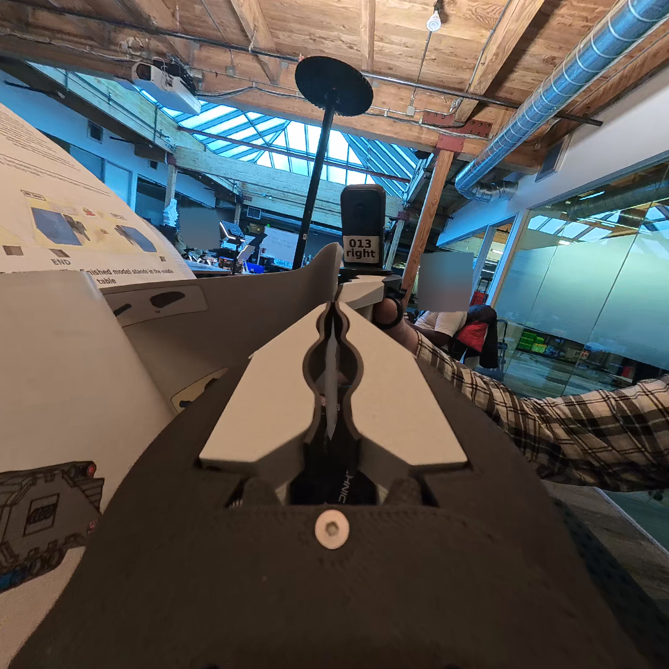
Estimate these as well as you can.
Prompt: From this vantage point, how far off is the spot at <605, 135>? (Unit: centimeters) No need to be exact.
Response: Its depth is about 272 centimeters.

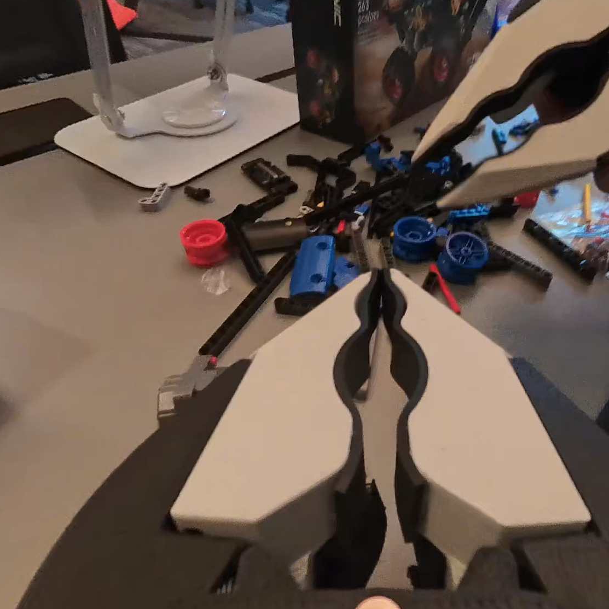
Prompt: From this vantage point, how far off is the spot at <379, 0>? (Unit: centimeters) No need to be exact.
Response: Its depth is about 37 centimeters.

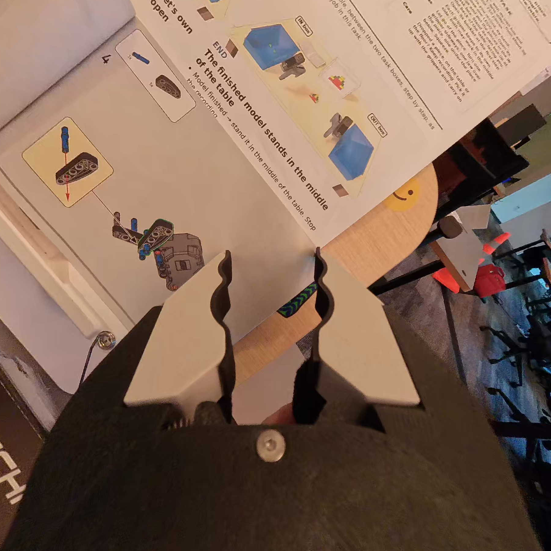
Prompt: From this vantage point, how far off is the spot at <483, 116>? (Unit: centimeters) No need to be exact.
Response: Its depth is about 16 centimeters.

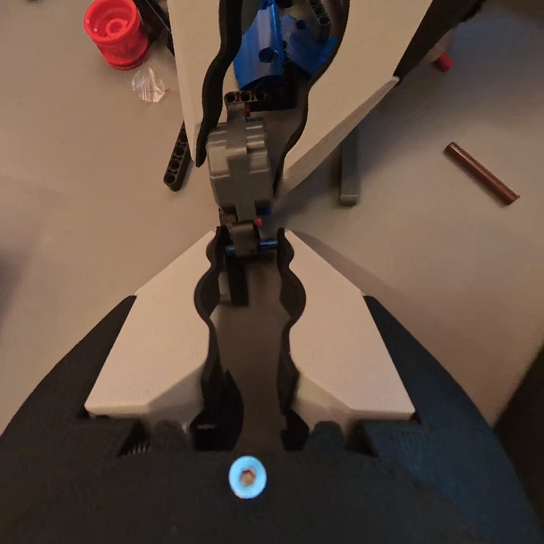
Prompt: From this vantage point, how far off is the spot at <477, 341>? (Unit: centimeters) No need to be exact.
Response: Its depth is about 14 centimeters.

